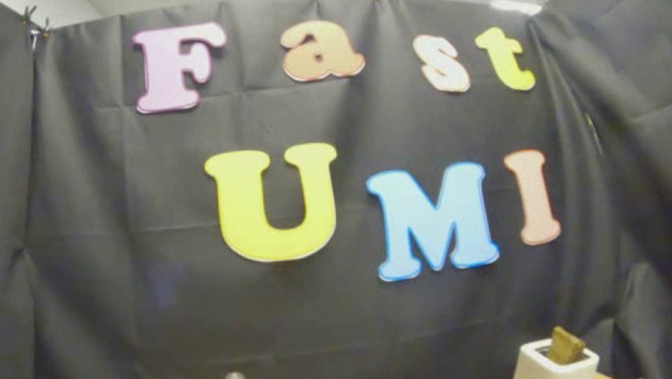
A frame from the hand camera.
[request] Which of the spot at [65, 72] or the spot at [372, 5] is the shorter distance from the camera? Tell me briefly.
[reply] The spot at [65, 72] sits closer.
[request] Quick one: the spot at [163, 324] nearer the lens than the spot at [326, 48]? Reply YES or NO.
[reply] YES
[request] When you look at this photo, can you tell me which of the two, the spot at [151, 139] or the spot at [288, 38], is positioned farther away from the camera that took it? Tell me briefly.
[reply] The spot at [288, 38], by depth.
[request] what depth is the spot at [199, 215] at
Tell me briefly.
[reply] Maybe 0.986 m.
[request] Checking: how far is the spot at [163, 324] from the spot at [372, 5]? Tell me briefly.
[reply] Looks like 1.360 m.
